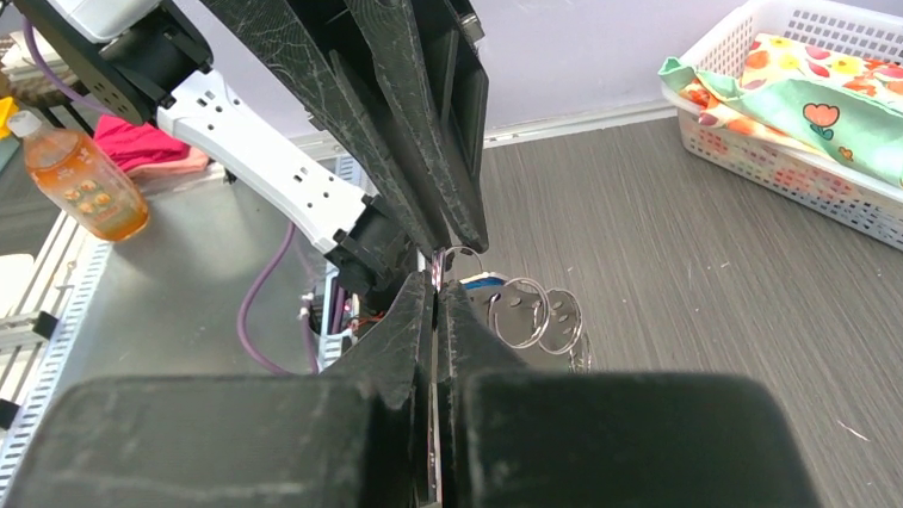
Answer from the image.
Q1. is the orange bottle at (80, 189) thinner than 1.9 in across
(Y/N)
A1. N

